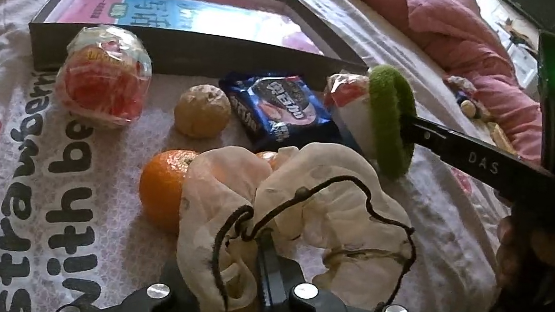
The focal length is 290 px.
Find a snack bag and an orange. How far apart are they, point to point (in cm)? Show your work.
Snack bag: pixel (106, 72), depth ~ 12.9 cm
Orange: pixel (162, 177), depth ~ 12.3 cm
Offset across the image ~ 5.9 cm
Depth offset = 12.9 - 12.3 = 0.6 cm
Straight-line distance = sqrt(offset across the image**2 + depth offset**2) = sqrt(5.9**2 + 0.6**2) = 5.9 cm
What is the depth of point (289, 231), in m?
0.112
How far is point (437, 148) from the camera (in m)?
0.158
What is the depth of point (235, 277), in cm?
9.0
